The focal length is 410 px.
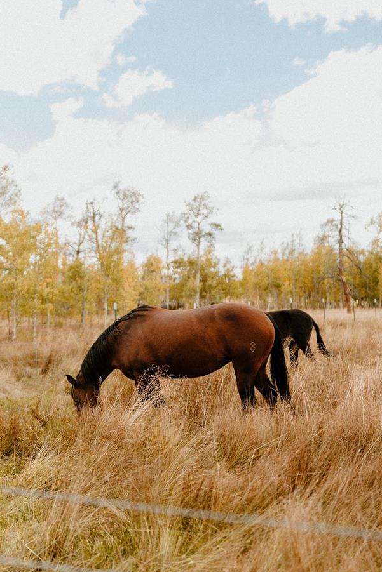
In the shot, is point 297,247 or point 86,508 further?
point 297,247

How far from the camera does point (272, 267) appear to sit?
4399 centimetres

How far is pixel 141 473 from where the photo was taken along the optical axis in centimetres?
277

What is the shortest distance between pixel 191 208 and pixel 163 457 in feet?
111

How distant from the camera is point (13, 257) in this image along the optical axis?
1342cm

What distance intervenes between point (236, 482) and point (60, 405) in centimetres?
301

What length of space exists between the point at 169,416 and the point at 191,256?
33.7 m

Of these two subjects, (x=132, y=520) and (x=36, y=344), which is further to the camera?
(x=36, y=344)

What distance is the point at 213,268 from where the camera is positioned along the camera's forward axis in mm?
36951

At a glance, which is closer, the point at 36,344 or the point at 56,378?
the point at 56,378

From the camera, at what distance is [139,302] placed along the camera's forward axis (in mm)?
30591

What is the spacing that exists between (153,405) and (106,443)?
1.09 metres

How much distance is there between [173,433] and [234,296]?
34.0m

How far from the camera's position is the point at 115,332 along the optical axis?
16.2 ft

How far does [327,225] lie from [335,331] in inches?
840

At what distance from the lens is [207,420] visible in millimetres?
4176

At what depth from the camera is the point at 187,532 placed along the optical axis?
2.29 m

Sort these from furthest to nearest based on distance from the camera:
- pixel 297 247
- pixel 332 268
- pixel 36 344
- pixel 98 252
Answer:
pixel 297 247
pixel 332 268
pixel 98 252
pixel 36 344

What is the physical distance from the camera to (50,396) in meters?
6.32

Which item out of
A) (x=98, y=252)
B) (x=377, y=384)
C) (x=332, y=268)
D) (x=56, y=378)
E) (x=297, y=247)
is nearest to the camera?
(x=377, y=384)

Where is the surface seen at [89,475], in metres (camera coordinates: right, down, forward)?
(-0.69, 1.29, 2.84)

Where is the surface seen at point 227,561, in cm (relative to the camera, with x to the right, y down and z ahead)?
(16, 121, 188)

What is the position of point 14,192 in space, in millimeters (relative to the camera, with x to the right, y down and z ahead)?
(-10231, -5449, 23371)
